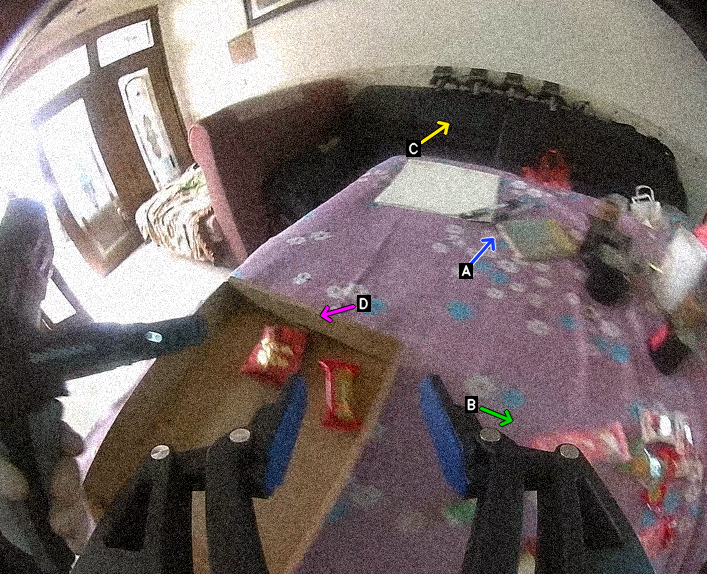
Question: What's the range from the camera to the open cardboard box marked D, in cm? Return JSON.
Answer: {"result_cm": 24.3}

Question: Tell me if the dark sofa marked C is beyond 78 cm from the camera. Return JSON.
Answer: {"result": true}

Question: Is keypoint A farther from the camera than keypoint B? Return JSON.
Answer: {"result": true}

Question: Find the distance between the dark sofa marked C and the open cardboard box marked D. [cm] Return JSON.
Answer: {"result_cm": 131.4}

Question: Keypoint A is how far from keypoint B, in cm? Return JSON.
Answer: {"result_cm": 25.1}

